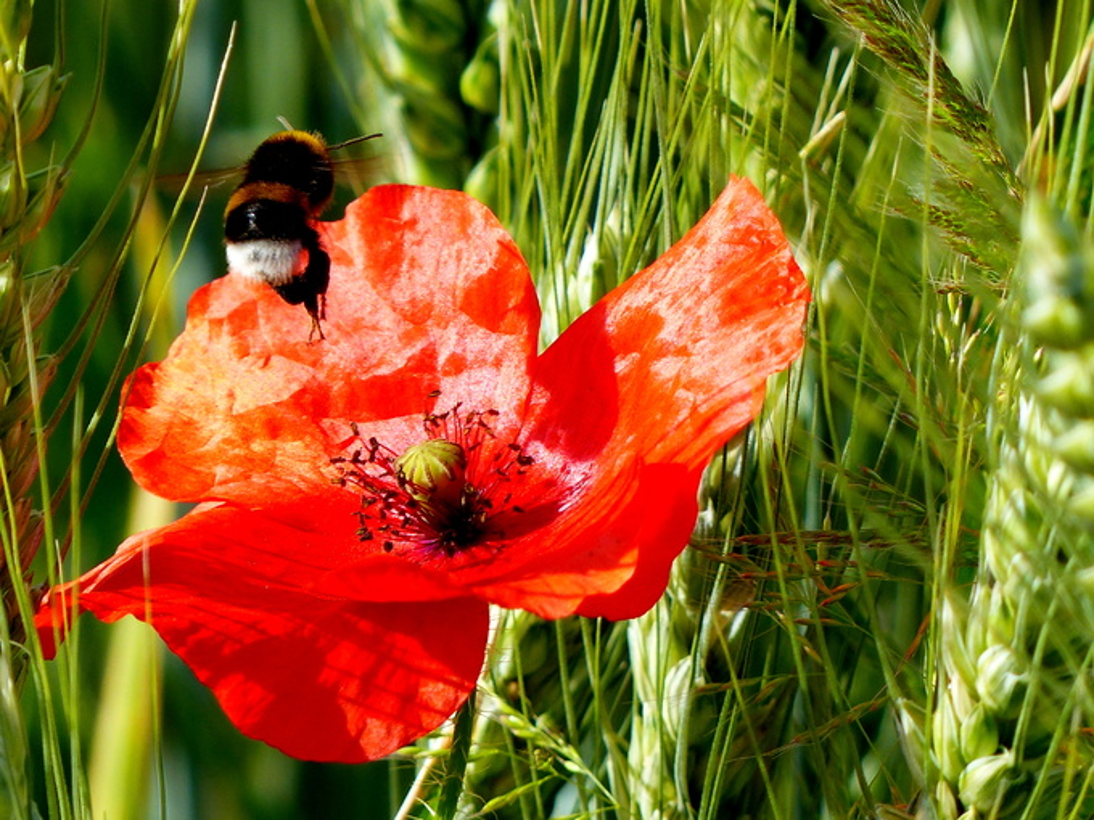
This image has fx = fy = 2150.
the red poppy flower near (430,463) camera range: 20.2 centimetres
the bumblebee near (285,219) est. width: 0.9 centimetres
the red poppy flower near (430,463) to the bumblebee near (285,219) straight line: 2.8 centimetres
